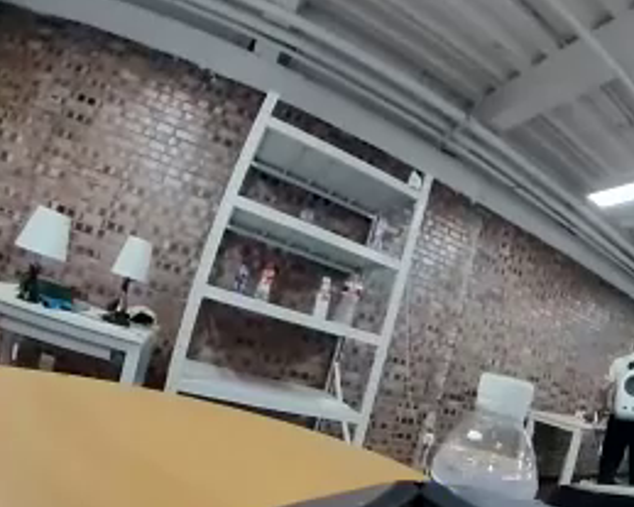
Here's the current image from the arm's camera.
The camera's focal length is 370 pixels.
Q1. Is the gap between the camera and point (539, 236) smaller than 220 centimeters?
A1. no

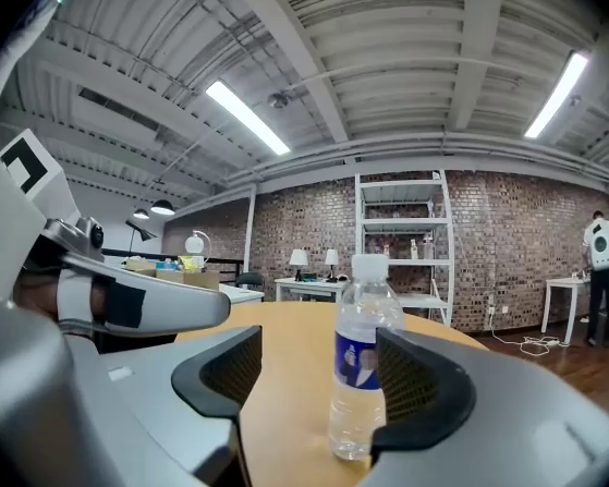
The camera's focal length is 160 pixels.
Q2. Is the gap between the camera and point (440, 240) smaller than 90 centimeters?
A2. no

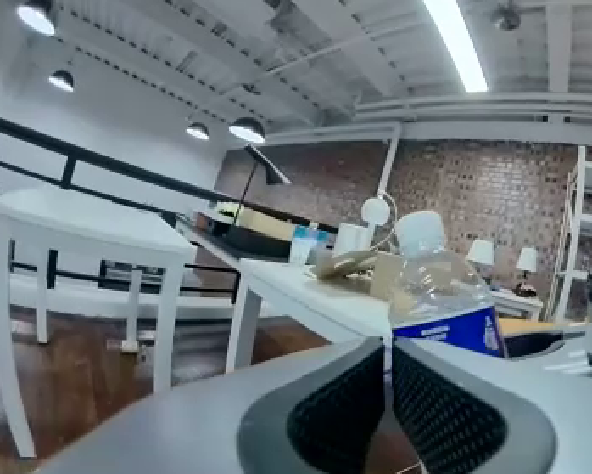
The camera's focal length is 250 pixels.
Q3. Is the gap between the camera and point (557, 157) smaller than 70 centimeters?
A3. no

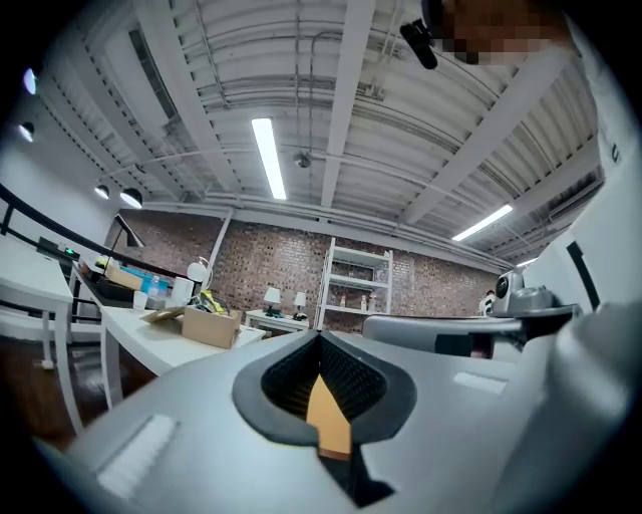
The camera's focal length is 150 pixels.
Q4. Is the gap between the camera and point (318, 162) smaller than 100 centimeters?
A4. no

